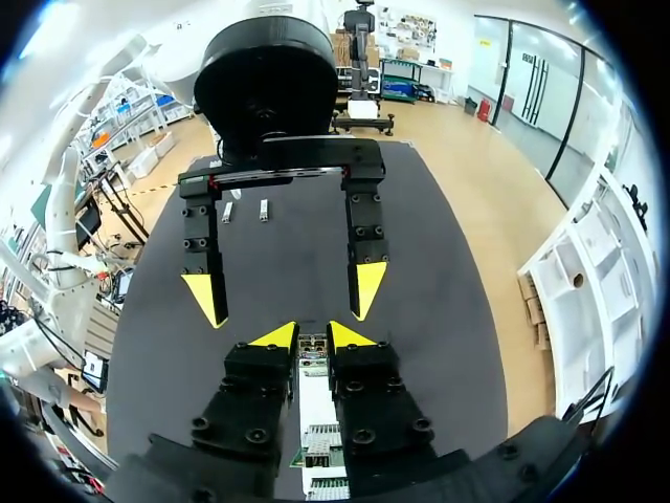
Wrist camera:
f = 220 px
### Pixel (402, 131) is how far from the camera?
217.8 cm

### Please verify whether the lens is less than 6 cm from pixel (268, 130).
nope

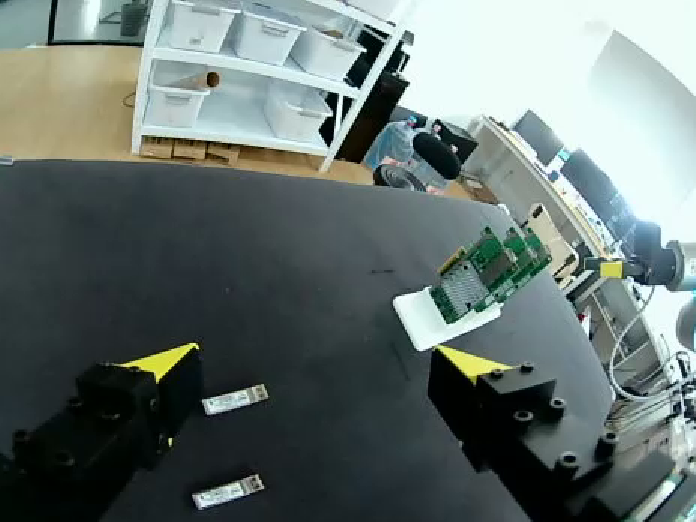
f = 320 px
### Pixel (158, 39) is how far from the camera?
91.8 cm

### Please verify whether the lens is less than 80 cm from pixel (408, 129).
nope

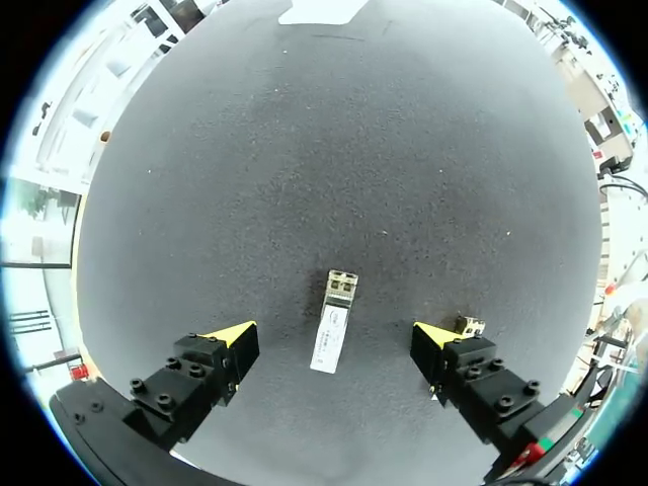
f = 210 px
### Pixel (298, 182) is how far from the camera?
11.8 cm

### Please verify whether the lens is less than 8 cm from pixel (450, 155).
nope

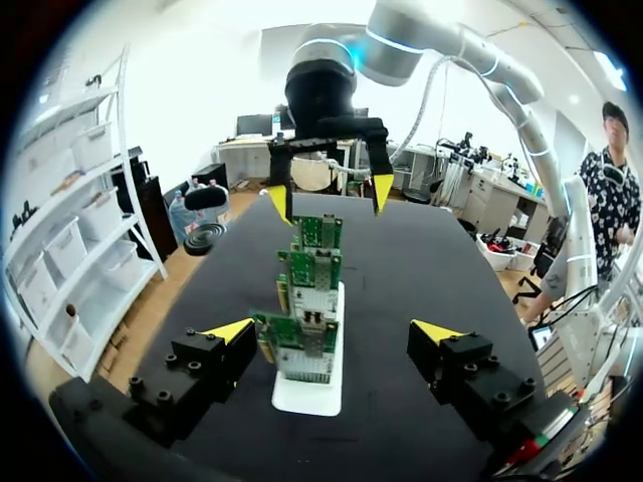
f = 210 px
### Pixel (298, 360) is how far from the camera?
16.9 cm

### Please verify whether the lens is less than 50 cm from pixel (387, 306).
yep

